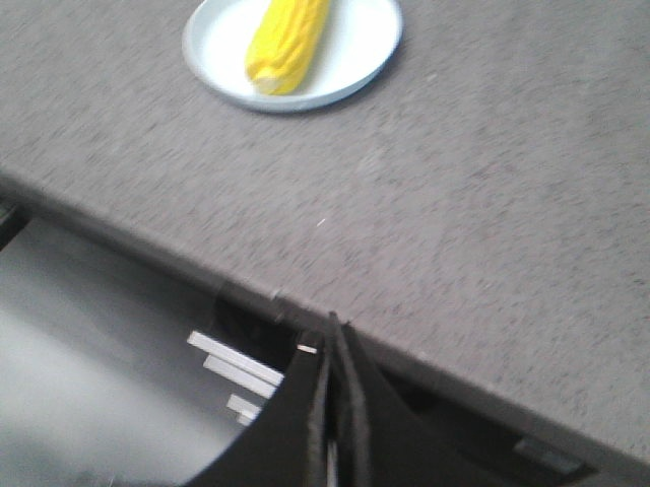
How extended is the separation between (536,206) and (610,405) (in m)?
0.14

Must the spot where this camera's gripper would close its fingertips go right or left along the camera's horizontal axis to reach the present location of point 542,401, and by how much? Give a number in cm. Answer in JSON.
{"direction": "right", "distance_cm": 11.8}

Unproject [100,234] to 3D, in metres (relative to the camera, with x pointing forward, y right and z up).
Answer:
(0.391, -0.172, -0.002)

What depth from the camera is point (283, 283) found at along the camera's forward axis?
1.068ft

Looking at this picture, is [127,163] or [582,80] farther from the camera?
[582,80]

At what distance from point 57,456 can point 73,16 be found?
88.9 centimetres

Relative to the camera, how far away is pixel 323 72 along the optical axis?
0.43 m

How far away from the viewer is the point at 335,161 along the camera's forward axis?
1.248 feet

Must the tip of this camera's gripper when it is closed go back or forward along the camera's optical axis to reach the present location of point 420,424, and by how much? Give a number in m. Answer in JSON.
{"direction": "back", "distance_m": 0.041}

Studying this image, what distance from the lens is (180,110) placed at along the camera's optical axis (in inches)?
16.48

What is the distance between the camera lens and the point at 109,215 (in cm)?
36.2

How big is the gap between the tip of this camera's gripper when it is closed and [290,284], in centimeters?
20.9

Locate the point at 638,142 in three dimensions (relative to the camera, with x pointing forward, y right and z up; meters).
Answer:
(0.375, 0.235, 0.066)

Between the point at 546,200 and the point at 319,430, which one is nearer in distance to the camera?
the point at 319,430

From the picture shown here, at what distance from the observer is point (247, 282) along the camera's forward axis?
0.33 m

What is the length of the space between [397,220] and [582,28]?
272 mm

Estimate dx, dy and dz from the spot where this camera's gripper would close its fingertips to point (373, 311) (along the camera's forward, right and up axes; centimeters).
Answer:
(19.4, 2.9, -1.8)

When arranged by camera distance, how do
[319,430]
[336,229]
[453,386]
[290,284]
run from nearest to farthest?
[319,430], [453,386], [290,284], [336,229]

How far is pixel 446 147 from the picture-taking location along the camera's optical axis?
383mm

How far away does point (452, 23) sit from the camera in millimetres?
466

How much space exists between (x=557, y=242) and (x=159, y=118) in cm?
31.6

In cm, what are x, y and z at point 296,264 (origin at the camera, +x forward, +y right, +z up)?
(33.2, -1.7, -2.2)

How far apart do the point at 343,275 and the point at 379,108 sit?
15.8 centimetres

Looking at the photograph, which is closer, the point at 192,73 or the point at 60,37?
the point at 192,73

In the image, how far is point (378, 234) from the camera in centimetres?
34.2

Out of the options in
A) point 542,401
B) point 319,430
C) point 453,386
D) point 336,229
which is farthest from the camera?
point 336,229

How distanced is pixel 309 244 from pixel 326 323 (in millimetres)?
55
